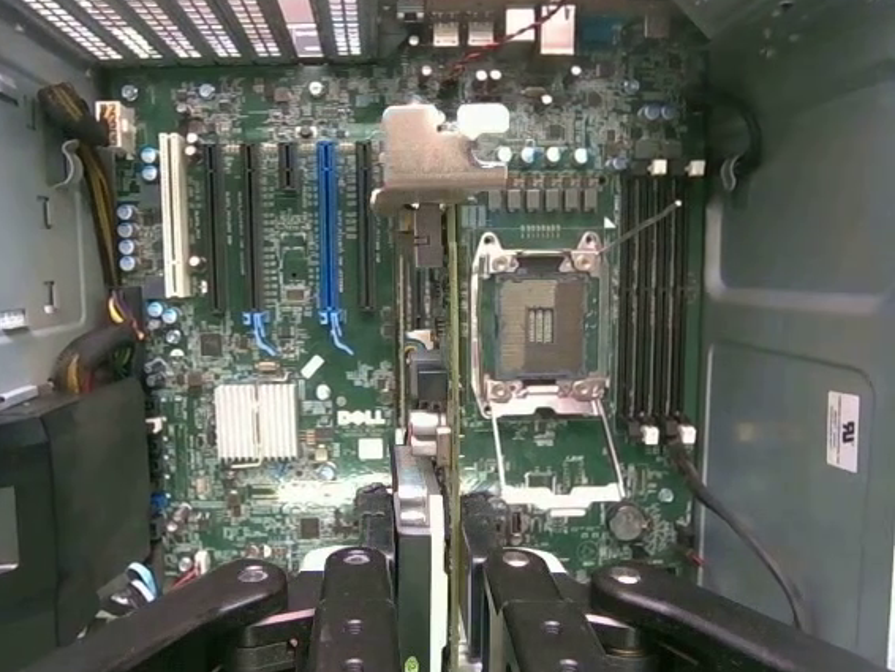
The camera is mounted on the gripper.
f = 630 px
- If someone who confuses left with right were asked to point at the object on the left here, which would they point at, the heatsink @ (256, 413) or the CPU socket?
- The CPU socket
- Suppose the robot spins its wrist half a turn around the camera's viewing axis. Would the heatsink then appear left or right of the CPU socket?
- Right
- Which is more likely to get stuck when fed through a small hole, the heatsink or the CPU socket?
- The CPU socket
- From one position equally far from both, which of the heatsink or the CPU socket would still fit entirely in the frame at a tighter zoom?
- The heatsink
